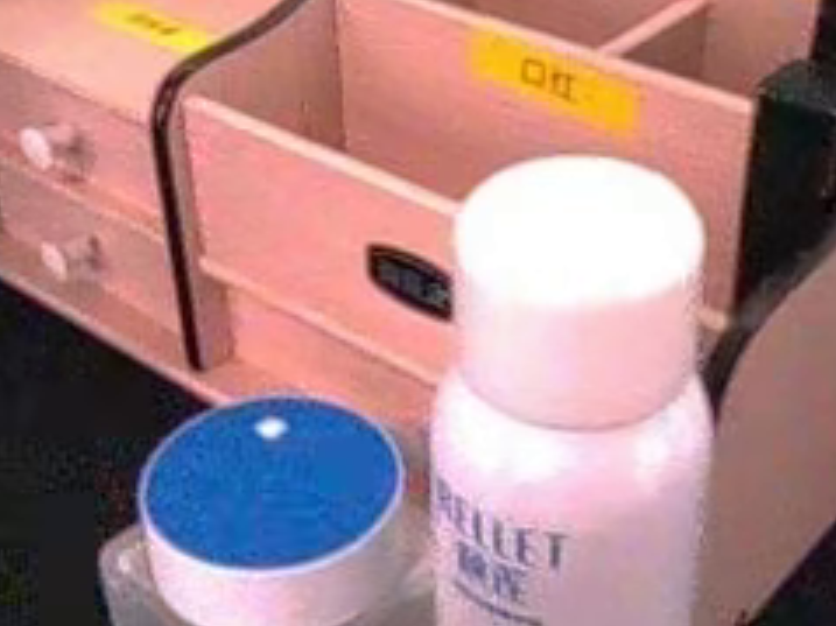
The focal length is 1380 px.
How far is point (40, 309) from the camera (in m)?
0.423
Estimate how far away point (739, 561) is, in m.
0.299
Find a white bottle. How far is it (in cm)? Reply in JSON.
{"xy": [568, 421], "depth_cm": 19.3}
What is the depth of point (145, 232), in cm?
38.0
